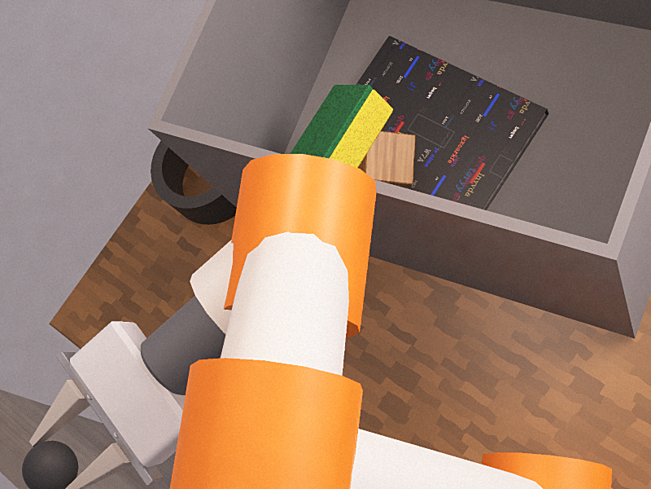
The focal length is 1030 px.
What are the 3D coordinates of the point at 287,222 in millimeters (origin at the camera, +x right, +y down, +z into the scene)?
(-25, -14, 673)

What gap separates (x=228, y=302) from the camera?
679 millimetres

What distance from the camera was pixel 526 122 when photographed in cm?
97.9

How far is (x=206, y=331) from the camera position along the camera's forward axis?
70.4 cm

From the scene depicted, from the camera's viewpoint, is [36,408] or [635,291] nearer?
[635,291]

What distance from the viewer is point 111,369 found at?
727 mm

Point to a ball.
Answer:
[50, 466]

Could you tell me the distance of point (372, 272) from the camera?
0.997 meters

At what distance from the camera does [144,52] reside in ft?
7.703

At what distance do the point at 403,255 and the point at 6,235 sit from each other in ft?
5.159

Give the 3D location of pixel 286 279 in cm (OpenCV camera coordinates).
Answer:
(-2.4, 2.1, 63.1)

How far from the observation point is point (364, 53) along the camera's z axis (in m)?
1.077

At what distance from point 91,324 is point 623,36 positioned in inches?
24.00

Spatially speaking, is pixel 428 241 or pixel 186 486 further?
pixel 428 241

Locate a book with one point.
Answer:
[452,123]

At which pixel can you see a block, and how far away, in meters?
(391,159), 0.962 meters

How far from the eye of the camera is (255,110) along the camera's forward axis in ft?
3.262

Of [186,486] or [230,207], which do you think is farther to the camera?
[230,207]

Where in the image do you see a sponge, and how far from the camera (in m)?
[345, 125], 0.917 m

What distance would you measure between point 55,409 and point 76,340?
0.349m

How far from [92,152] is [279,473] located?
6.199ft
